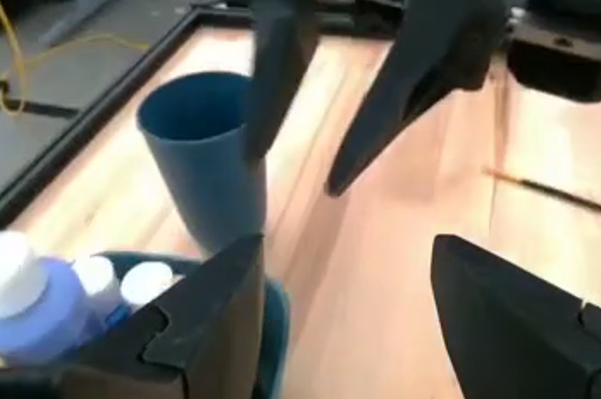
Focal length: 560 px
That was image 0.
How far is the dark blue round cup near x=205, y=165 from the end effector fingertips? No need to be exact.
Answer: Measured at the fingertips, my distance to the dark blue round cup near x=205, y=165 is 10 in.
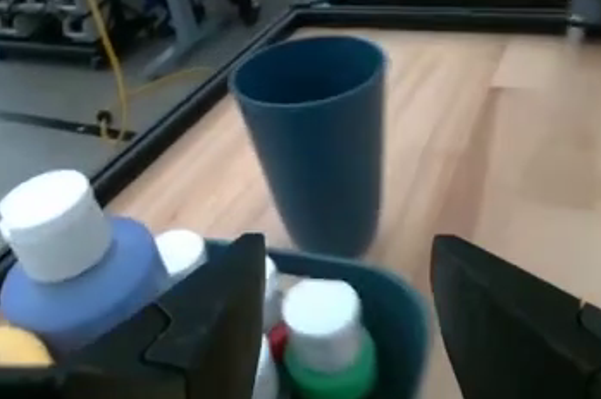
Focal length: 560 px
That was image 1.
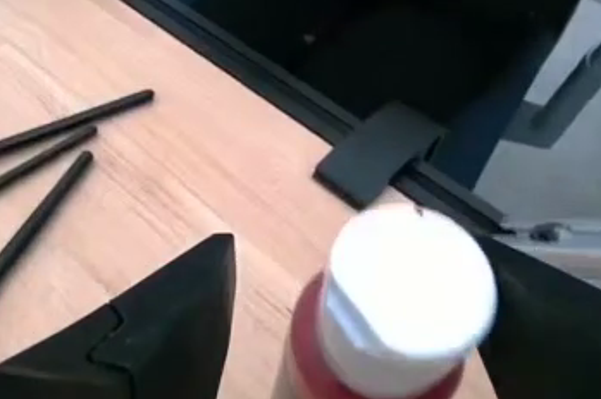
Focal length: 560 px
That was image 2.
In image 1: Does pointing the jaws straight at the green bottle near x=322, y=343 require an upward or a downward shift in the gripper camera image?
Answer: Per the wrist feed, pointing the jaws at the green bottle near x=322, y=343 needs a move down.
